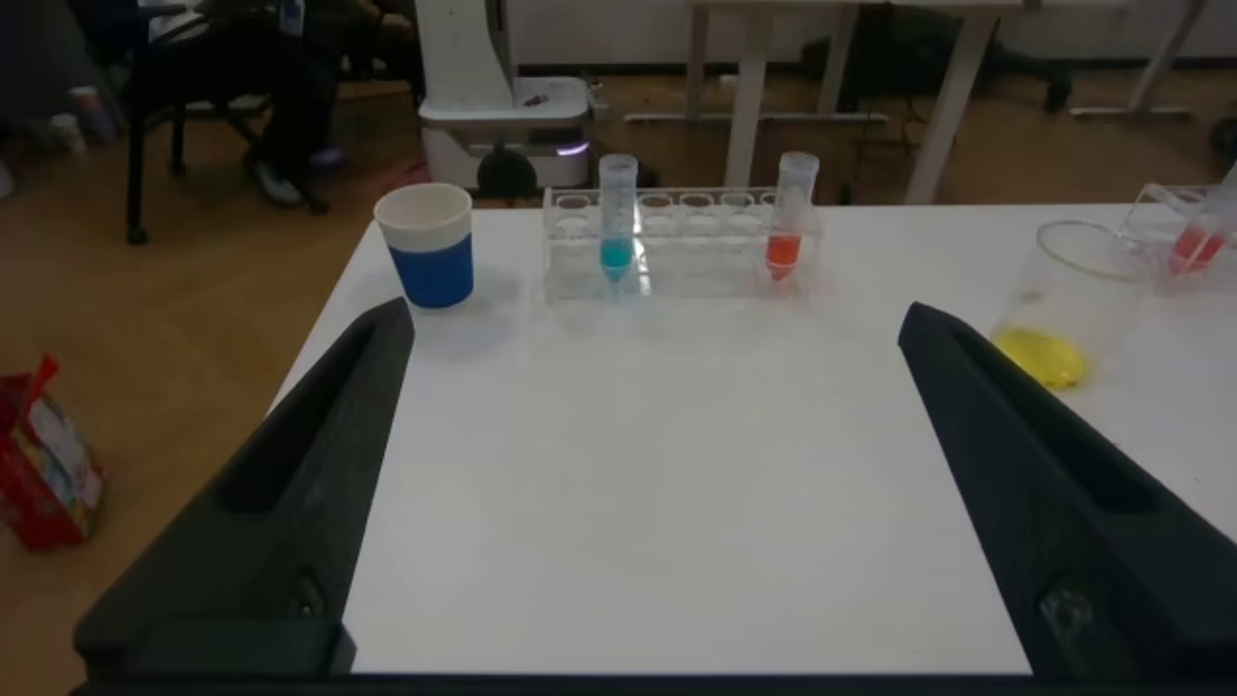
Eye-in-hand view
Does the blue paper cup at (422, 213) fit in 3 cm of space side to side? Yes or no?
no
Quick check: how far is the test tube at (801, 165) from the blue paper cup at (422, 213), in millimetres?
They're about 312 mm apart.
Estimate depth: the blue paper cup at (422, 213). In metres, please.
Estimated at 0.522 m.
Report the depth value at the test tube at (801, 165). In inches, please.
It's 19.6 in away.
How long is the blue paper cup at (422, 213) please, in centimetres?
Around 10.2 cm long.
